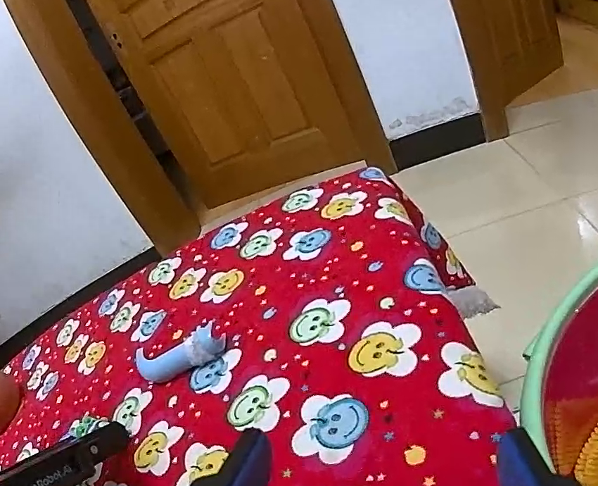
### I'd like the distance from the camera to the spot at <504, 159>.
Roughly 133.9 centimeters.

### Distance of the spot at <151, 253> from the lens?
Somewhere near 172.8 centimeters.

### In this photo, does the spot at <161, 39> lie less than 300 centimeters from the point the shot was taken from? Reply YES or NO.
YES

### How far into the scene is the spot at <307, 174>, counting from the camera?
I'd say 181.0 centimeters.

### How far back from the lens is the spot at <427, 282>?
I'd say 23.5 centimeters.

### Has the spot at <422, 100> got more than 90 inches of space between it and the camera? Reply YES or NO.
NO

